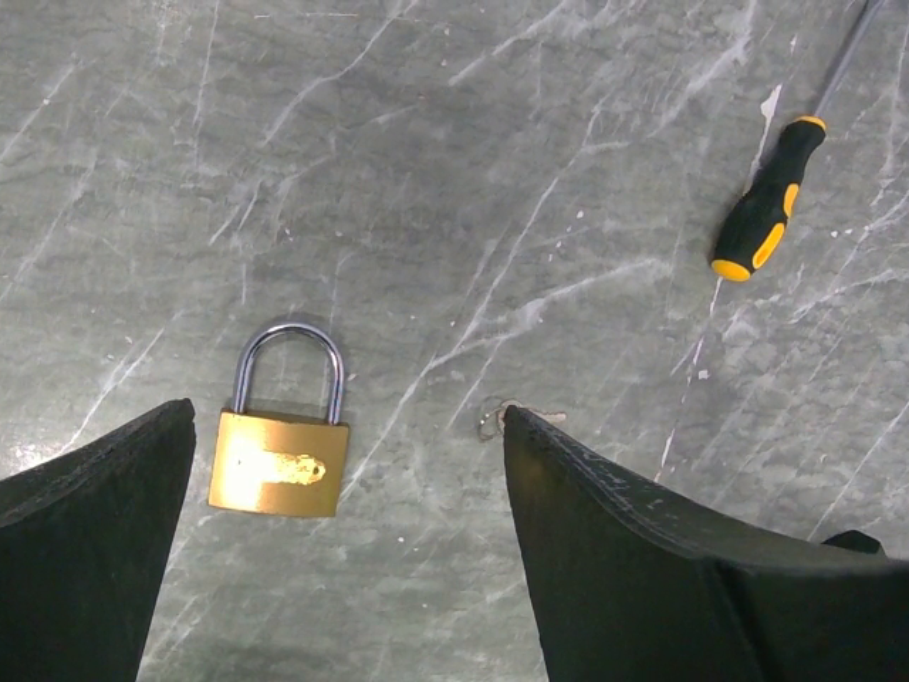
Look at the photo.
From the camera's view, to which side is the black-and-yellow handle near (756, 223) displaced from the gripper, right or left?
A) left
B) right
B
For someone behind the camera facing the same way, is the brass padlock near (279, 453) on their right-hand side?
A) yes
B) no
B
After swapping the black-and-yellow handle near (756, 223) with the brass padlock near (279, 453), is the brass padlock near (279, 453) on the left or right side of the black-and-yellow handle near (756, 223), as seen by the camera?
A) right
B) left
A
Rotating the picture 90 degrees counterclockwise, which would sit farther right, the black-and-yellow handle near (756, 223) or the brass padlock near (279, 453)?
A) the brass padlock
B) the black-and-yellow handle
A
